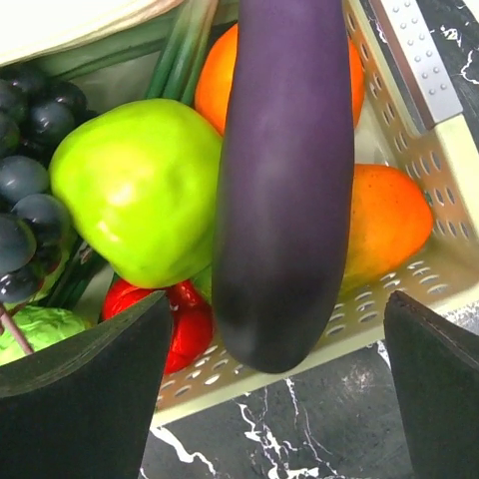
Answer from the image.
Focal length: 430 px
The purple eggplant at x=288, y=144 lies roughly 5.2 centimetres from the fingertips.
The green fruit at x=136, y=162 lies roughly 7.0 centimetres from the fingertips.
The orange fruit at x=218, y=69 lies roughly 10.7 centimetres from the fingertips.
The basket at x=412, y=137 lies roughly 9.1 centimetres from the fingertips.
